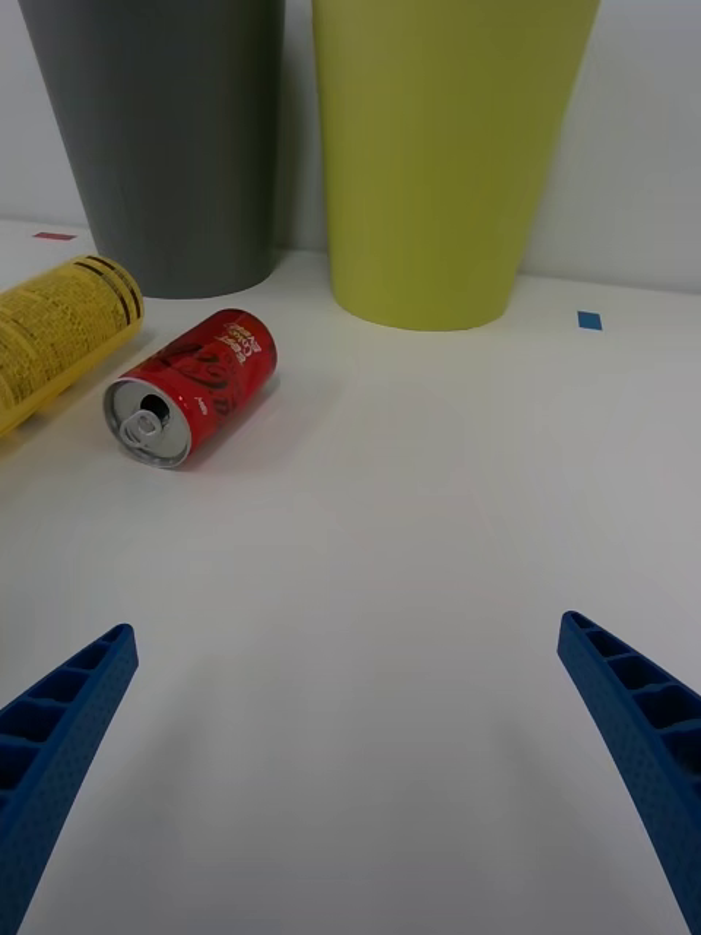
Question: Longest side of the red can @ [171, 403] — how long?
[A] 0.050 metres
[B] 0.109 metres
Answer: B

